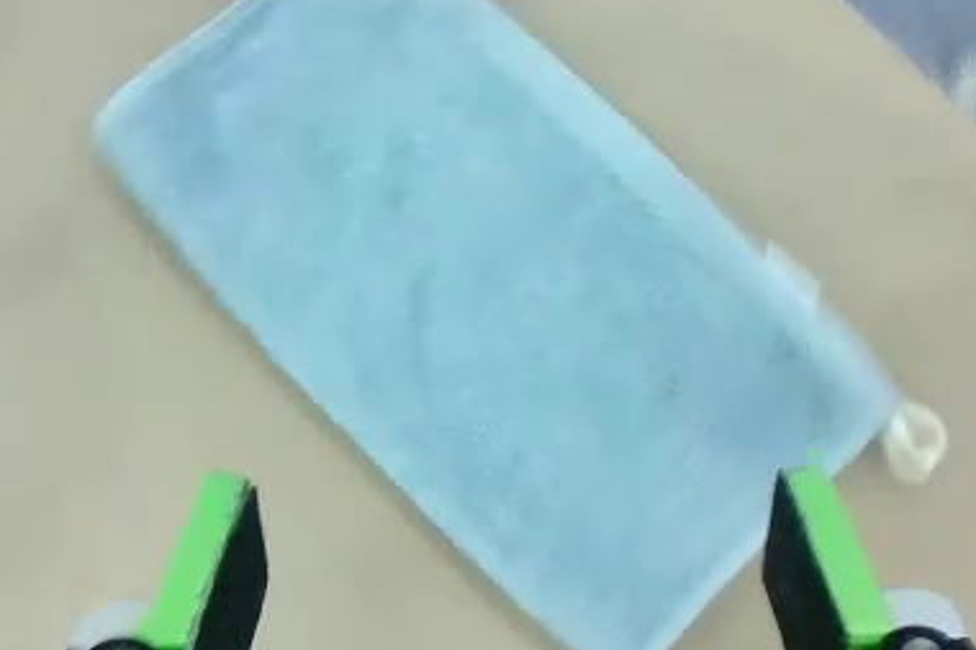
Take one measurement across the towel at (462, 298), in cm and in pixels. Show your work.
Actual size ≈ 17.8 cm
Edges: (340, 424), (631, 126)
Size in pixels = √((631 − 340)² + (424 − 126)²) = 417 px
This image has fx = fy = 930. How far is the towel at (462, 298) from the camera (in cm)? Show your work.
Depth = focal length × actual size / size in pixels = 930 × 17.8 / 417 = 39.7 cm
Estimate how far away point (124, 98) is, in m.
0.419
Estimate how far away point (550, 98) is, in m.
0.405
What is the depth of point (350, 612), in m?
0.370
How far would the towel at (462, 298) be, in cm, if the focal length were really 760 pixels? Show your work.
Depth = focal length × actual size / size in pixels = 760 × 17.8 / 417 = 32.4 cm
